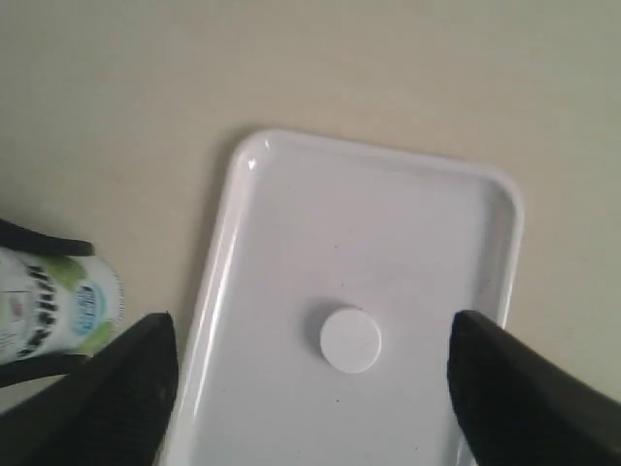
Operator: Say how far the spot at pixel <345, 203> is from the spot at pixel <447, 451>.
Options: 170 mm | 99 mm
Robot: 170 mm
Operator: How far into the scene is the spot at pixel <247, 203>, counting from the camera?
Options: 220 mm | 341 mm
Robot: 341 mm
Operator: Is the spot at pixel <447, 451> or the spot at pixel <188, 45> the nearer one?
Options: the spot at pixel <188, 45> | the spot at pixel <447, 451>
Robot: the spot at pixel <447, 451>
Operator: Estimate how far from the lens the spot at pixel <253, 349> is.
Options: 105 mm | 329 mm | 185 mm | 582 mm
Robot: 329 mm
Operator: how far apart the spot at pixel <188, 45> and the spot at pixel <247, 203>
Options: 68 mm | 132 mm | 257 mm
Robot: 132 mm
Operator: the camera and the spot at pixel <345, 203> more than 200 mm apart?
Options: Yes | No
Robot: Yes
Operator: Depth estimate for the spot at pixel <619, 187>, please.
Options: 306 mm | 667 mm
Robot: 306 mm
